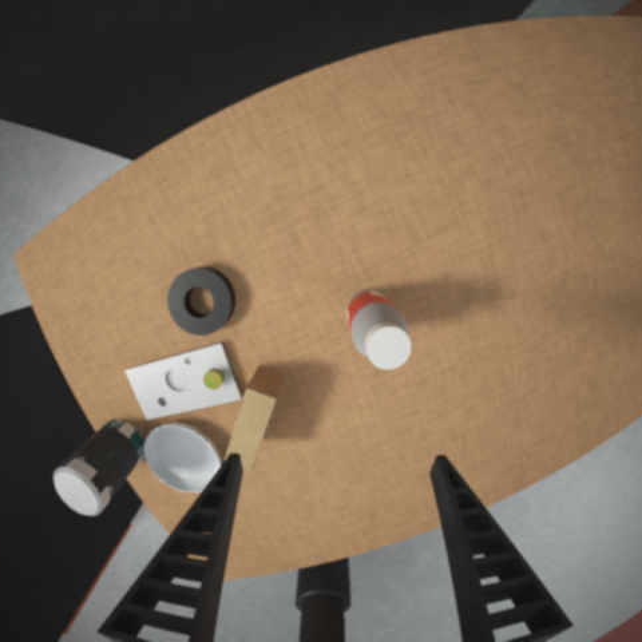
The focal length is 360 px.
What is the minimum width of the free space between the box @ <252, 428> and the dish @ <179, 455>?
2.8 centimeters.

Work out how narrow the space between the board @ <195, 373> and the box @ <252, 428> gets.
0.5 centimeters.

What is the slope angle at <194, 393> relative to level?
1°.

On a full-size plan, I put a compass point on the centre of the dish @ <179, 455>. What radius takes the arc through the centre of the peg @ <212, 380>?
11.9 centimeters.

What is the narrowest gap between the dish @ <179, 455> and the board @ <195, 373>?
0.9 centimeters.

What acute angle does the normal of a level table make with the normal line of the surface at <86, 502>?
0°.

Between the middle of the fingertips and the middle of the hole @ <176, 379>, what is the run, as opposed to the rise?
18.0 centimeters.

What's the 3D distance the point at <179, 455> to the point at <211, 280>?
22.6 centimeters.

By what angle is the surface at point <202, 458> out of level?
0°.

